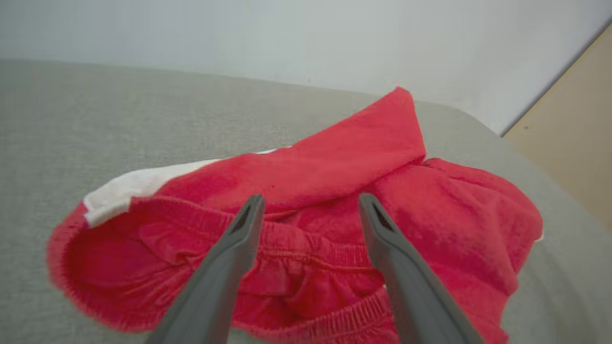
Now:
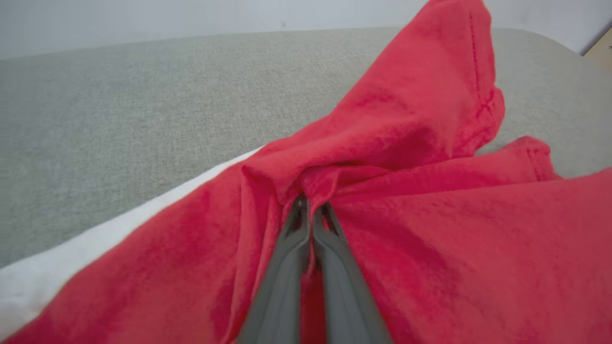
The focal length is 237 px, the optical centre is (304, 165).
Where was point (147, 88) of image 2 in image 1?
[190, 103]
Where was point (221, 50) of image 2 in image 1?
[238, 88]
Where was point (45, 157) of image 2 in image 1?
[124, 132]
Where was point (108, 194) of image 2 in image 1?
[174, 159]
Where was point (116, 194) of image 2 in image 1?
[179, 159]
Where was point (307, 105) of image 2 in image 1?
[297, 130]
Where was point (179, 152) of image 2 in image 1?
[217, 143]
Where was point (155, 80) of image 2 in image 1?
[195, 99]
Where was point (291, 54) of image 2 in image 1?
[287, 98]
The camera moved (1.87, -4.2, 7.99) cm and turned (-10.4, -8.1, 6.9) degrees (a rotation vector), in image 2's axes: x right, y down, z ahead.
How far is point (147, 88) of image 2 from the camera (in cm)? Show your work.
Match in image 1: (190, 103)
Lens distortion: small
Without the rotation = (190, 103) rotated by (10.4, 8.1, -6.9) degrees = (214, 72)
Parallax in x = 214 - 147 = 67 px
Pixels from centre = 214 - 304 = -90 px
Depth = (focal length × move right - pixels from centre × move ahead) / parallax = (237 × 1.87 - (-90) × 7.99) / 67 = (443.19 - (-719.1)) / 67 = 1162.29 / 67 = 17.3 cm
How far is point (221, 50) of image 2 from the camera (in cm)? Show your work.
Match in image 1: (238, 88)
Lens distortion: small
Without the rotation = (238, 88) rotated by (10.4, 8.1, -6.9) degrees = (258, 48)
Parallax in x = 258 - 221 = 37 px
Pixels from centre = 258 - 304 = -46 px
Depth = (focal length × move right - pixels from centre × move ahead) / parallax = (237 × 1.87 - (-46) × 7.99) / 37 = (443.19 - (-367.54)) / 37 = 810.73 / 37 = 21.9 cm
